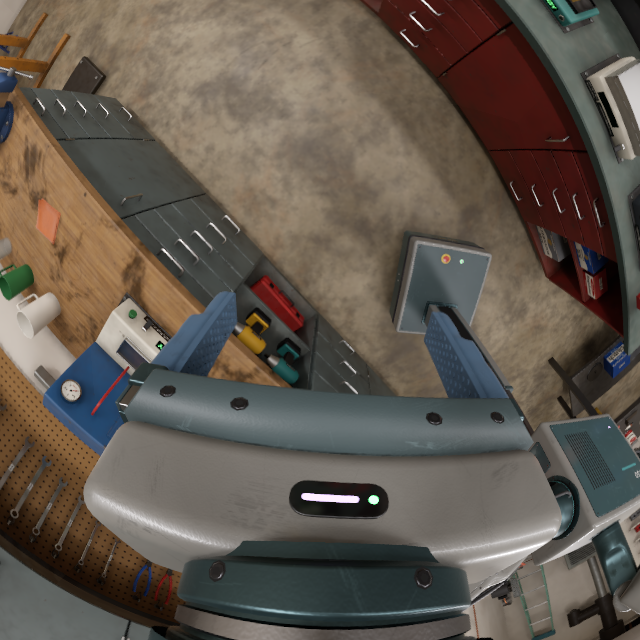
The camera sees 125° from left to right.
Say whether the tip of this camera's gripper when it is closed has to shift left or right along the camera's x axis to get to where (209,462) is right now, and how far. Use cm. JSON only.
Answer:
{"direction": "left", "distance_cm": 3.0}

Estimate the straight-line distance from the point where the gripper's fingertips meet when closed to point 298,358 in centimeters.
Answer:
121.6

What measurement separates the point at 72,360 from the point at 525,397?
10.288 feet

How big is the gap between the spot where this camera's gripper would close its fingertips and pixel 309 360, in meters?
1.122

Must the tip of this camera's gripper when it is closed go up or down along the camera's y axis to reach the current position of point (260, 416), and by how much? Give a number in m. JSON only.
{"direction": "down", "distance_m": 0.025}

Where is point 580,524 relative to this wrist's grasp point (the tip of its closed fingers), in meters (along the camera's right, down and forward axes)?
(0.443, 0.355, 0.105)

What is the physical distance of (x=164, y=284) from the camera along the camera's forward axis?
73.3 centimetres

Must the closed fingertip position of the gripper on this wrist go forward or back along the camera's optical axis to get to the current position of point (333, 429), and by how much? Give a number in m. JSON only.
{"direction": "back", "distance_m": 0.098}

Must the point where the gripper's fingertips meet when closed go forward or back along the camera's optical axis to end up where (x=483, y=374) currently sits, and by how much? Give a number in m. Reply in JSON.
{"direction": "back", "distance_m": 0.056}

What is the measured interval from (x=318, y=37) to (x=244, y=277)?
133.0cm

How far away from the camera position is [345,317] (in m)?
1.799

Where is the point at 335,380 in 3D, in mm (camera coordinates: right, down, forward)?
(70, 274, 1303)

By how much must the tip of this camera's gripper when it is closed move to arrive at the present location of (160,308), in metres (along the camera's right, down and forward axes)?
(-0.475, -0.032, 0.607)

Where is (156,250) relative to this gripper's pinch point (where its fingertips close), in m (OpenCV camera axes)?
(-0.519, -0.216, 0.637)

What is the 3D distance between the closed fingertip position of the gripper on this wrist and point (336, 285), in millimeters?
1551

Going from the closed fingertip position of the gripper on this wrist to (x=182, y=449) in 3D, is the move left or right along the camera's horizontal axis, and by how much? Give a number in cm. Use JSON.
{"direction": "left", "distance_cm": 3.7}

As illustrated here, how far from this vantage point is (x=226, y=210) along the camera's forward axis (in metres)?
1.506

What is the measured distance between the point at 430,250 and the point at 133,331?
1.264 meters

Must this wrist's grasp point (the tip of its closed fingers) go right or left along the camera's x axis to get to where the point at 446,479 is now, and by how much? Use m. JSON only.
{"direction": "right", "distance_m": 0.020}

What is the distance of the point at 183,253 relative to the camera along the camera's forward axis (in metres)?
0.913
